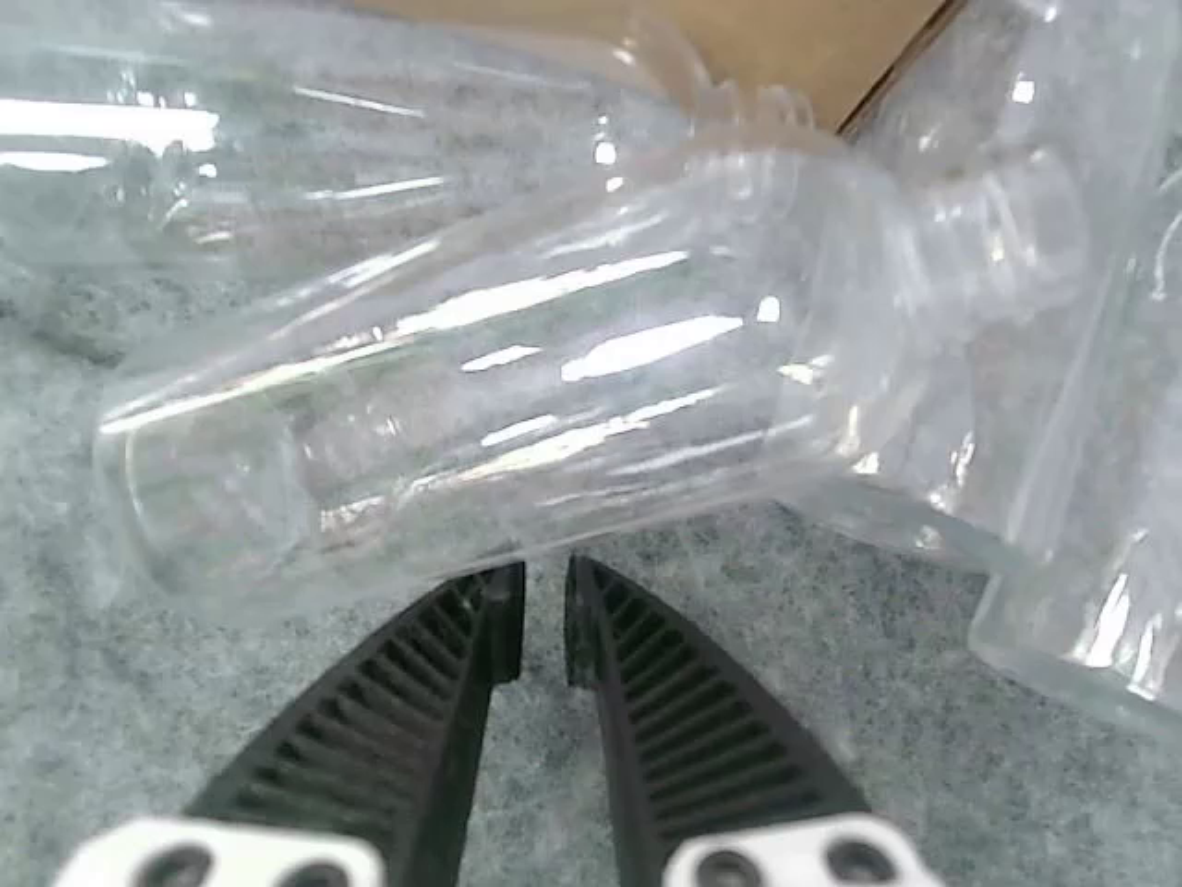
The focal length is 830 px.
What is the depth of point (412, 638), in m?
0.108
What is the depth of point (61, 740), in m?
0.128
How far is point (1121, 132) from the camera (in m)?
0.156
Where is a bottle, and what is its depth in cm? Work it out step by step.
Position in the image: (687, 333)
Endpoints: (130, 547), (1072, 186)
Apparent span = sqrt((1072 - 130)^2 + (547 - 186)^2) = 1009 px
Physical span: about 17.3 cm
Depth = focal length * physical span / apparent span = 830 * 17.3 / 1009 = 14.2 cm
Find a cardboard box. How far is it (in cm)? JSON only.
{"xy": [839, 50], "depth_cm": 12.4}
